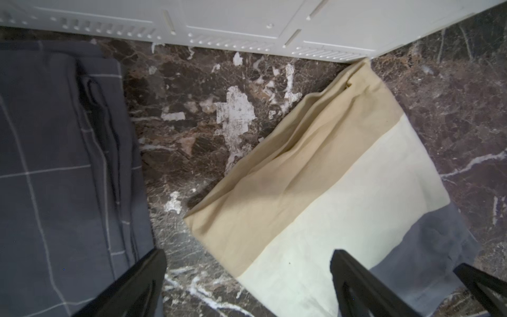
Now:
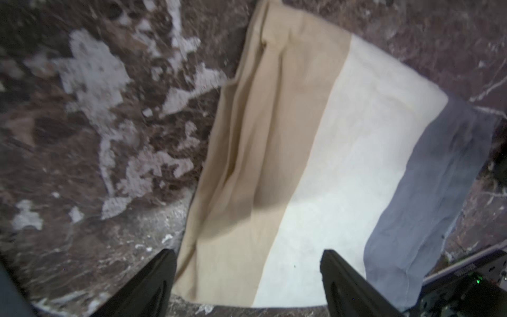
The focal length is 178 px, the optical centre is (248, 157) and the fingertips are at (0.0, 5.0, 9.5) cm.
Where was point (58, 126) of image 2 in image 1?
[207, 144]
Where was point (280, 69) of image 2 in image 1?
[350, 105]
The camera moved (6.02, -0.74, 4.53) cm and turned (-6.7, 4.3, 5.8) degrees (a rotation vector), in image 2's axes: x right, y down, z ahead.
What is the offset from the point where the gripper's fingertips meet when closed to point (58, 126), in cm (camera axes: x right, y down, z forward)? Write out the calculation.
Same point in image 1: (207, 144)
Lens distortion: small
Corrected for the turn = (207, 144) rotated by (6.7, -4.3, -5.8) degrees = (190, 127)
Disparity in x = 190 - 58 = 132 px
Pixels from centre = 190 - 248 = -58 px
Depth = (focal length * move right - pixels from centre * move ahead) / disparity = (178 * 6.02 - (-58) * 4.53) / 132 = (1071.56 - (-262.74)) / 132 = 1334.3 / 132 = 10.1 cm
Right of the camera = (x - centre x) * depth / focal length = (58 - 248) * 10.1 / 178 = -10.8 cm
Down from the camera = (y - centre y) * depth / focal length = (126 - 157) * 10.1 / 178 = -1.8 cm
Offset = (right, down, depth) - fingertips = (-10.8, -1.8, 10.1) - (0.0, 5.0, 9.5) = (-10.8, -6.8, 0.6) cm
If I closed now, would that point be between the fingertips? no
